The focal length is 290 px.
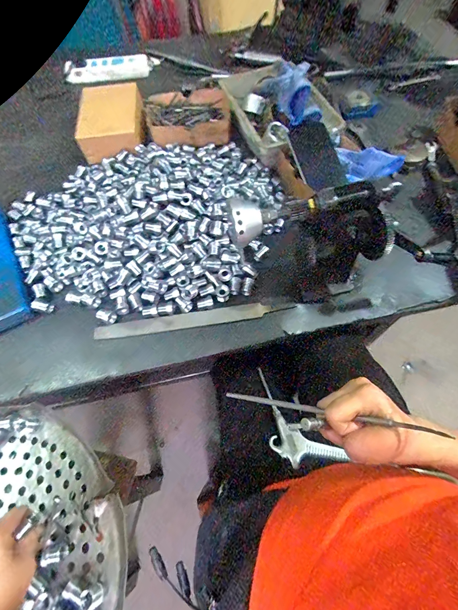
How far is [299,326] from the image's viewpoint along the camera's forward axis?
44.9 centimetres

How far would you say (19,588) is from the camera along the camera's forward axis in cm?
28.1

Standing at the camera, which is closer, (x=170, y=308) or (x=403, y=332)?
(x=170, y=308)

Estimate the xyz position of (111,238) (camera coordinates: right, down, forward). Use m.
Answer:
(-0.188, -0.105, 0.467)

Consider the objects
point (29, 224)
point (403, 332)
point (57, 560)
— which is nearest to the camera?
point (57, 560)

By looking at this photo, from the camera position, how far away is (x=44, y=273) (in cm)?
47.8

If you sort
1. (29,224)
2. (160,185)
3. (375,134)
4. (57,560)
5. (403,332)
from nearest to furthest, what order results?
(57,560)
(160,185)
(29,224)
(375,134)
(403,332)

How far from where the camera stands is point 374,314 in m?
0.457

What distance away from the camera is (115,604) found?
324mm

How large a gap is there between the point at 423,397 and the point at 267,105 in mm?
1078

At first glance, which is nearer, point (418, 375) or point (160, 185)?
point (160, 185)

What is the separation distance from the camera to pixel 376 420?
26.4cm

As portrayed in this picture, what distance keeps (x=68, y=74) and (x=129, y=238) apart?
61.0 centimetres

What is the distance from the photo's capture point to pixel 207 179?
20.54 inches

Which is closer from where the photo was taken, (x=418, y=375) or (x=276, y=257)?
(x=276, y=257)

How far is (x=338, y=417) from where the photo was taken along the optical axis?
0.272m

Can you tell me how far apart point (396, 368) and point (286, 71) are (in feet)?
3.214

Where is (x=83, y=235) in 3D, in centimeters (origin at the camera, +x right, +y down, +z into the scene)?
(-24.1, -11.5, 48.5)

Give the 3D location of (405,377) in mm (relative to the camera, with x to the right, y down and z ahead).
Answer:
(641, 261, 1060)

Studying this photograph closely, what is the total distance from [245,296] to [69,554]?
0.397 m

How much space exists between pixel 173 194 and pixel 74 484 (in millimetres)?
441

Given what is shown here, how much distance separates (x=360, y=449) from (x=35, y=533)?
1.329ft

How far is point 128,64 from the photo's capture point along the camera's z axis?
76.0 centimetres
